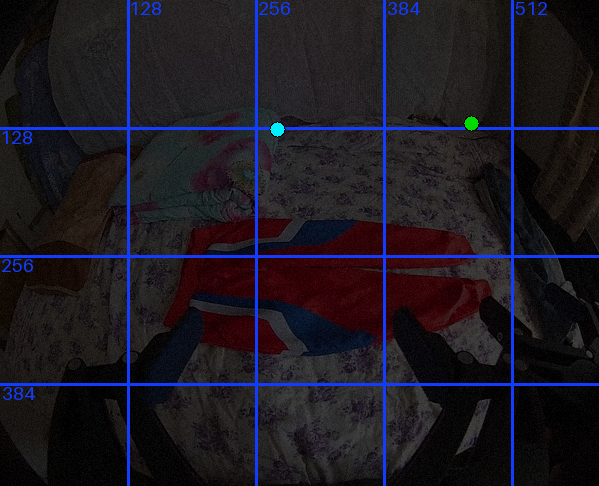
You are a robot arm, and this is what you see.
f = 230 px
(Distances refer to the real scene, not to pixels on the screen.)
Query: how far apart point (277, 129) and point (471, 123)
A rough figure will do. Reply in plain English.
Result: A string stretched from point (277, 129) to point (471, 123) would measure 77 centimeters.
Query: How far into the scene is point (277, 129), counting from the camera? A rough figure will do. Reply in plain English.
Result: Looking through the camera, point (277, 129) is about 67 centimeters away.
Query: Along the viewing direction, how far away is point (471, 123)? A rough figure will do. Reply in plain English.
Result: Relative to the camera, point (471, 123) sits at a depth of 63 centimeters.
